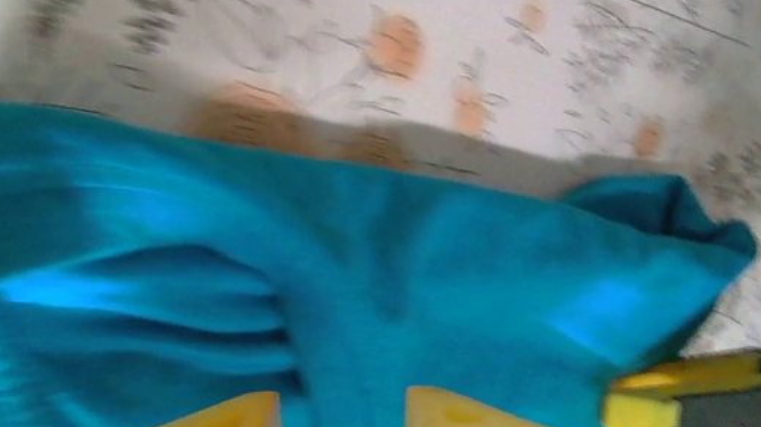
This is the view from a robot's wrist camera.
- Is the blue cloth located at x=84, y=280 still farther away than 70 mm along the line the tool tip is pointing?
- No
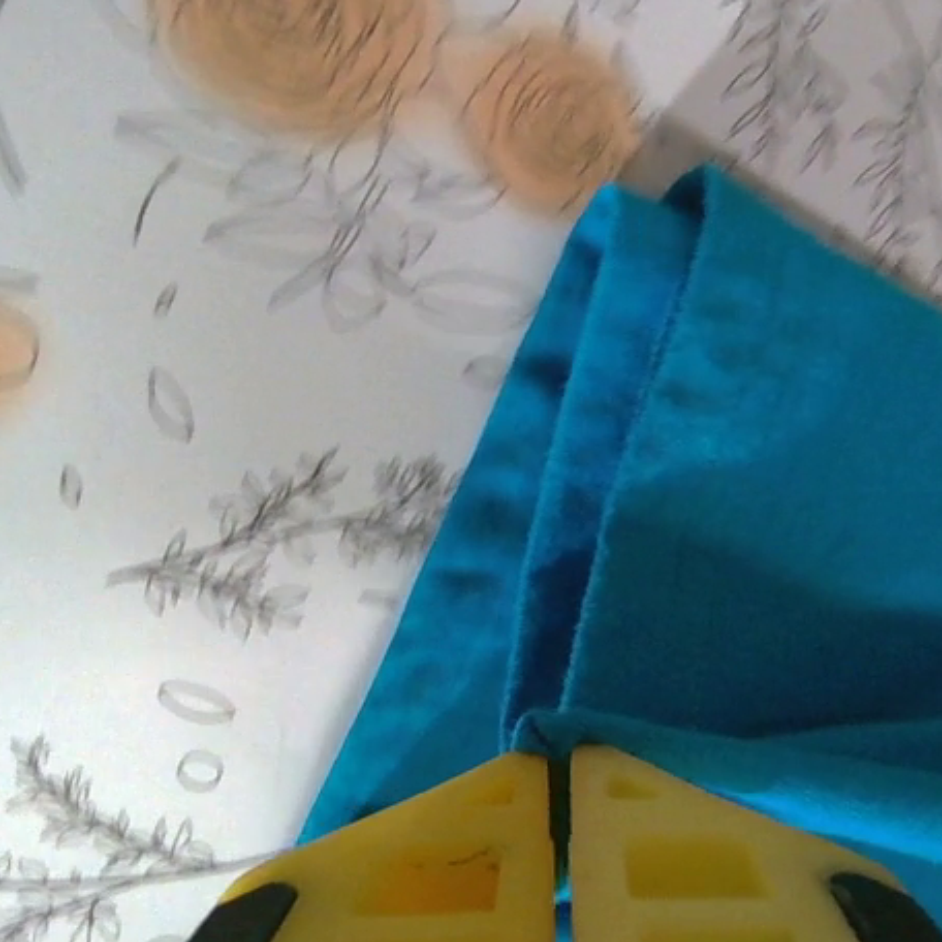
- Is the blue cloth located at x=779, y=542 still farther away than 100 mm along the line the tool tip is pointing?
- No
